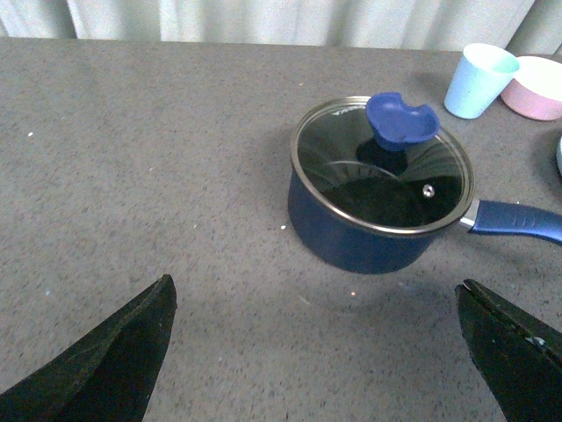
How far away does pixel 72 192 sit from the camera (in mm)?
367

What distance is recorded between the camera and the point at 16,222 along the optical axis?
339 mm

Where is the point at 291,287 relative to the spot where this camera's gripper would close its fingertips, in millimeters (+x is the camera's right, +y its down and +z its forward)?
(2, 44, 224)

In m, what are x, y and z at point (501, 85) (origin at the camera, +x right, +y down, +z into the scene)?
(0.297, -0.175, 0.466)

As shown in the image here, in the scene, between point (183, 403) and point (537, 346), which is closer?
point (537, 346)

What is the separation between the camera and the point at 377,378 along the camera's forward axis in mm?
283

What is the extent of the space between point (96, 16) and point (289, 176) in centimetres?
39.8

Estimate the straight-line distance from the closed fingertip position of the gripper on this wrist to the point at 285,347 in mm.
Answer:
210

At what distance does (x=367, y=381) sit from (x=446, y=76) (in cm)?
52.5

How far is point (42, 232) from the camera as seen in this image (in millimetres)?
335

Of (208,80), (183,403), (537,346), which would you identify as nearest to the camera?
(537,346)

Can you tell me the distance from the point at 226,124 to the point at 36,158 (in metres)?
0.222

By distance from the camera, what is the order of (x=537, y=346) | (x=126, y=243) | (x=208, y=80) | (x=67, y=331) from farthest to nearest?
(x=208, y=80), (x=126, y=243), (x=67, y=331), (x=537, y=346)

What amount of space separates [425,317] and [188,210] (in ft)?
0.831

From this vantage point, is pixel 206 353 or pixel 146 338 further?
pixel 206 353

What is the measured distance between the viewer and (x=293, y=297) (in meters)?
0.320

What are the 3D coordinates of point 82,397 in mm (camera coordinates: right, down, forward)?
(-35, 32, 62)

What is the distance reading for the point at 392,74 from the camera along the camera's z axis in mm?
573

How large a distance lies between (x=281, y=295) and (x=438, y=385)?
149 mm

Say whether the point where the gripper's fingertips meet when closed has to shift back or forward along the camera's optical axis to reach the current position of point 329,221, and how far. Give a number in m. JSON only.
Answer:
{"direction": "forward", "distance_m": 0.186}

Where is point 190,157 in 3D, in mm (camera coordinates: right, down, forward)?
(-105, -69, 413)

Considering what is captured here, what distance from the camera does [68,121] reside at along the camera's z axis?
432 mm

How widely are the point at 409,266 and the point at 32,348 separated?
33.8 centimetres

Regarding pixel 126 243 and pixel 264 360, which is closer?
pixel 264 360

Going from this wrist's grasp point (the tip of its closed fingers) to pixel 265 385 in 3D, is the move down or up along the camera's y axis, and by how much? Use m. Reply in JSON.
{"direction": "down", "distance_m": 0.110}

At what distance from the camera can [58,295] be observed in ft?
0.979

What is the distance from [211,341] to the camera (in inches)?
11.34
